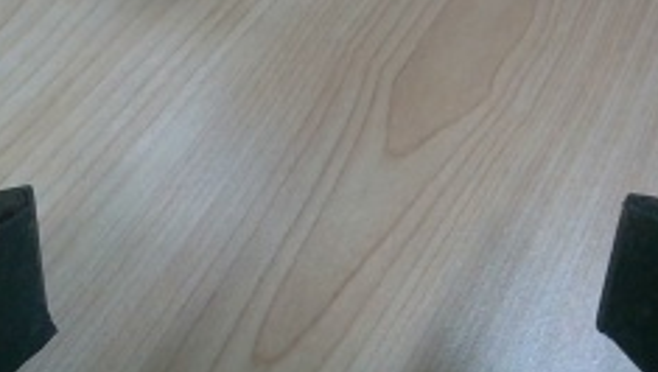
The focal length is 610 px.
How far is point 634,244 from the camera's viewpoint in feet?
0.299

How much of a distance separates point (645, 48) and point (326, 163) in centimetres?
9.7

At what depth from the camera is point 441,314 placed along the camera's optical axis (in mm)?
131

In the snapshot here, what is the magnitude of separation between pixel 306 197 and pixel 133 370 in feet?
0.176

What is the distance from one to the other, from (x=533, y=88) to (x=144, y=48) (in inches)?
4.05

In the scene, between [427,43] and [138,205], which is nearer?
[138,205]

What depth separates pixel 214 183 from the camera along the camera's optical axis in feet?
0.461

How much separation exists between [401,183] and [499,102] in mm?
37

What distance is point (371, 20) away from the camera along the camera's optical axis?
0.171 metres

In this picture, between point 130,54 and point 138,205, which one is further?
point 130,54

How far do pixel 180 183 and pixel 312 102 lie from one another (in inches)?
1.57

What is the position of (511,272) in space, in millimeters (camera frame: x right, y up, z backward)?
(39, -19, -137)

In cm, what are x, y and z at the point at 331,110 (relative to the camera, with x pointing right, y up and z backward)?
(0.0, 1.9, -15.4)

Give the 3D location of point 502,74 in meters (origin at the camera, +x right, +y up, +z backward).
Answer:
(0.045, 0.029, -0.166)

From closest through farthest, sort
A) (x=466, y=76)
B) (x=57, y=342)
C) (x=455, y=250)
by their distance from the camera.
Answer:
(x=57, y=342), (x=455, y=250), (x=466, y=76)

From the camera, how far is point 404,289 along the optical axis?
0.132 meters

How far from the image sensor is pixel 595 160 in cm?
15.5

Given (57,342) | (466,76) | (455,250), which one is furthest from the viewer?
(466,76)

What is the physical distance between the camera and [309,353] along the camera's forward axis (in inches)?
4.85

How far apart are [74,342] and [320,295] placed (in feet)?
0.170

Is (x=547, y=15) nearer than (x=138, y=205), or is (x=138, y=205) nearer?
(x=138, y=205)

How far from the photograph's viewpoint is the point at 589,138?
0.158 m

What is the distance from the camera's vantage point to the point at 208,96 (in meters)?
0.153
